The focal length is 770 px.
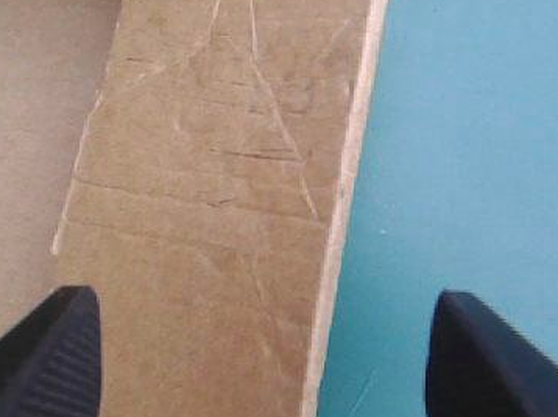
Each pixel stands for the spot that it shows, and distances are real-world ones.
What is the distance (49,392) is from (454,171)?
0.23m

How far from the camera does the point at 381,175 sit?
29.9cm

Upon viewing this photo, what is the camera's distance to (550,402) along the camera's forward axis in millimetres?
90

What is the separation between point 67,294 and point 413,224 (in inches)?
7.87

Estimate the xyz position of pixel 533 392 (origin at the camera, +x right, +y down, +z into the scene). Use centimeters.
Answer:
(2.9, 2.1, 9.2)

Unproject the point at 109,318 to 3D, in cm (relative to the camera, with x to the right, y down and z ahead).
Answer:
(-4.7, 3.0, 21.6)

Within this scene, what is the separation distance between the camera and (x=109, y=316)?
0.22 m

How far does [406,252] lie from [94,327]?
0.637 ft

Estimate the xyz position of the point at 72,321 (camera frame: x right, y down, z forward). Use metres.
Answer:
(-0.028, 0.015, 0.106)

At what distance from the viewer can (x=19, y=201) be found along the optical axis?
0.30m

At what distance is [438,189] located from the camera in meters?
0.30

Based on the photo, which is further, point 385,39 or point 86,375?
point 385,39

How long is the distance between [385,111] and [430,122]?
18mm

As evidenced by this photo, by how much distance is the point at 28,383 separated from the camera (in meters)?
0.09

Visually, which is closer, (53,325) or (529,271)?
(53,325)

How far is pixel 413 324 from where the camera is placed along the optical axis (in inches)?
11.54

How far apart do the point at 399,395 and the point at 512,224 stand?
76 millimetres

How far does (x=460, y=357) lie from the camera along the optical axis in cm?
10.7

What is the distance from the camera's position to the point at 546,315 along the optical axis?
0.29 metres

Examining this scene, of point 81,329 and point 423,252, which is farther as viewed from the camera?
point 423,252
